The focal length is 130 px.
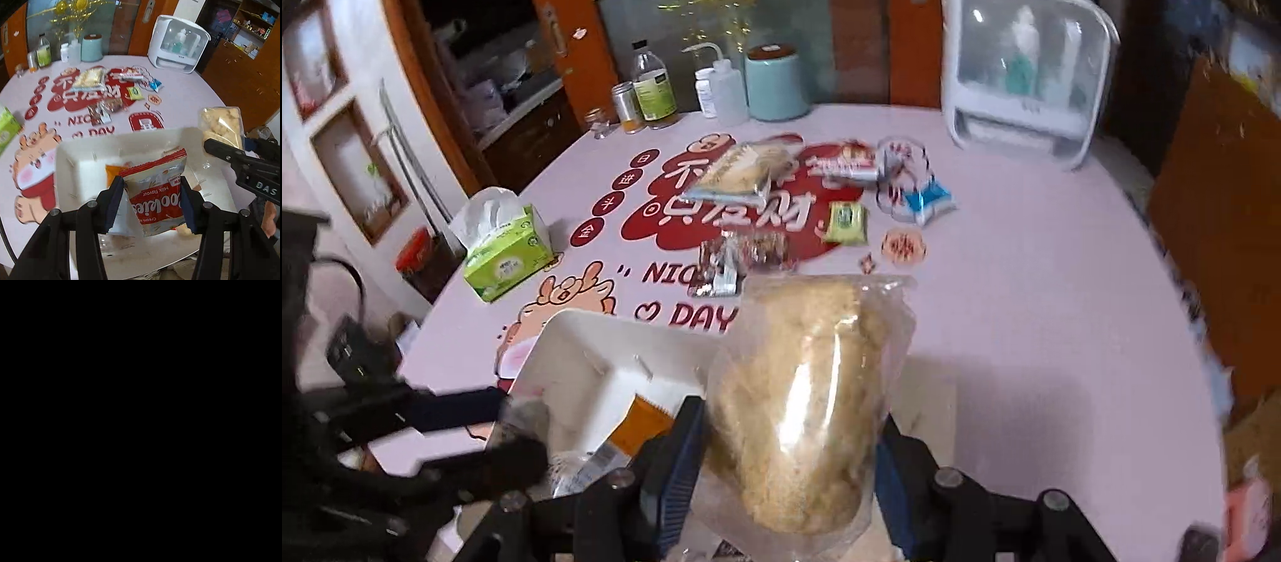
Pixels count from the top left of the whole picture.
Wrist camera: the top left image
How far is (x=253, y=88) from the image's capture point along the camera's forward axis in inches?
46.78

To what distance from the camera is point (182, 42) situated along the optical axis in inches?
19.73

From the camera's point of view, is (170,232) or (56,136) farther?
(56,136)

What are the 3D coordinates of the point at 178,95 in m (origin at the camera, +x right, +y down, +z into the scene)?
(0.158, -0.187, 0.508)

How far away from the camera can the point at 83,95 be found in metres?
0.401

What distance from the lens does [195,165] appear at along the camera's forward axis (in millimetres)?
318

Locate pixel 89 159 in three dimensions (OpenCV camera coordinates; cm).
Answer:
(-11.3, 4.1, 27.9)

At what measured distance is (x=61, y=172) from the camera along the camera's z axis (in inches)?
7.92

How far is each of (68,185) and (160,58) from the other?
25.14 inches

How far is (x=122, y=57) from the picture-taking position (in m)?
0.622

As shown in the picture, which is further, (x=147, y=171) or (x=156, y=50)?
(x=156, y=50)

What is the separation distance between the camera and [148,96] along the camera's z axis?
461mm

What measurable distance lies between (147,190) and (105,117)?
0.966 ft

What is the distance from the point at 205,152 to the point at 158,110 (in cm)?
30.0

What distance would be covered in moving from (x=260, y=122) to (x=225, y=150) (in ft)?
6.047

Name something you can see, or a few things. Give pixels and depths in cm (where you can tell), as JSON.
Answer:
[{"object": "clear cracker bag", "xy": [89, 81]}, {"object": "blue packet", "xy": [155, 85], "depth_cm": 47.4}, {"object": "white bin", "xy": [67, 155], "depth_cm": 23.6}, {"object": "white appliance", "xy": [178, 47], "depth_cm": 52.2}, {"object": "green packet", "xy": [135, 92], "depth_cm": 43.2}, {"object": "foil packet", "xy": [104, 108], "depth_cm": 35.8}]

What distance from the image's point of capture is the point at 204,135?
0.153 metres

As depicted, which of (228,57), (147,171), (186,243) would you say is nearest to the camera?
(147,171)
